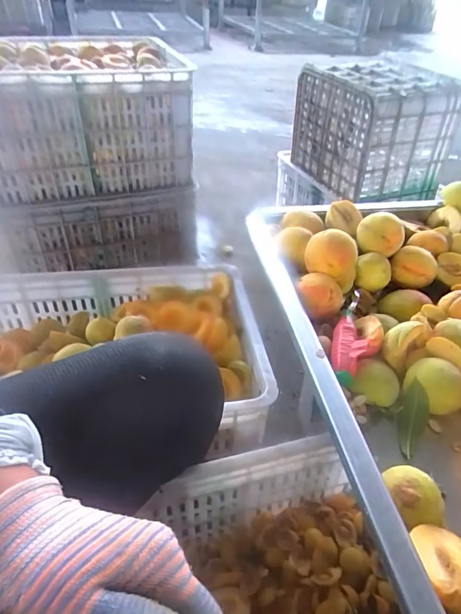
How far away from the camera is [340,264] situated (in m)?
0.503

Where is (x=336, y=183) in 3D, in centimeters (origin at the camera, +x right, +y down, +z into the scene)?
(29.6, -34.1, 120.2)

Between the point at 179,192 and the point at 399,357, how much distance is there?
0.852 metres

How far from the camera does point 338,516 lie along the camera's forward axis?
603 millimetres

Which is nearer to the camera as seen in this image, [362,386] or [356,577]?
[362,386]

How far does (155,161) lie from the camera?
3.566ft

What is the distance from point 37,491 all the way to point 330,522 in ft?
1.608

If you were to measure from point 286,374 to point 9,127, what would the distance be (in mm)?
816

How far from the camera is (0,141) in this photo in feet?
3.134

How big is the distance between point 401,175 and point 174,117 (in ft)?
1.998

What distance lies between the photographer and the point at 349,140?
1.093m

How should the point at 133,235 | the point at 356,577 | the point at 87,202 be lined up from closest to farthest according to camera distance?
the point at 356,577 < the point at 87,202 < the point at 133,235

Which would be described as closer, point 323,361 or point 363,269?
point 323,361

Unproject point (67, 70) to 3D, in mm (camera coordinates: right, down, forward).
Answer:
(-328, -478, 930)

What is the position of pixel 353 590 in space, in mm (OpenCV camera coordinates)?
(157, 362, 527)

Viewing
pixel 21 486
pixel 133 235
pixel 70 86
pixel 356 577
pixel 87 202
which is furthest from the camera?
pixel 133 235

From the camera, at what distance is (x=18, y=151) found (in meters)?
0.974

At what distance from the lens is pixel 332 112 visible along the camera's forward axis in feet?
3.746

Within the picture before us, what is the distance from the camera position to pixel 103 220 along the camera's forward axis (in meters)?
1.112

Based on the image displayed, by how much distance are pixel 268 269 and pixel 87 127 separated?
0.731 metres

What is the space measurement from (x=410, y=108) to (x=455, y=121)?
174 millimetres

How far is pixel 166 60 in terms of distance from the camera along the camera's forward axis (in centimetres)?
113.6

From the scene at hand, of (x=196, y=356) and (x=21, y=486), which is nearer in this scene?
(x=21, y=486)
